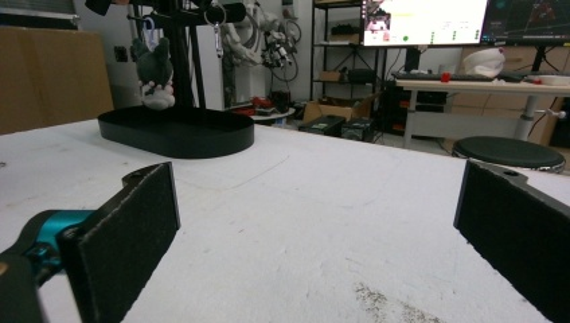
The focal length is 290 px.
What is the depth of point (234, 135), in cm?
39.6
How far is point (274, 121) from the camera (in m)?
3.33
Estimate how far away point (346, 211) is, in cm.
26.0
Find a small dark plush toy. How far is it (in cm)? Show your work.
Pixel: (155, 70)
Endpoints: (151, 51), (160, 109)
Size in the image = sqrt((160 - 151)**2 + (109 - 51)**2) = 59 px
Actual size ~ 10.1 cm
Distance from the camera = focal length * actual size / size in the image = 290 * 10.1 / 59 = 49.6 cm
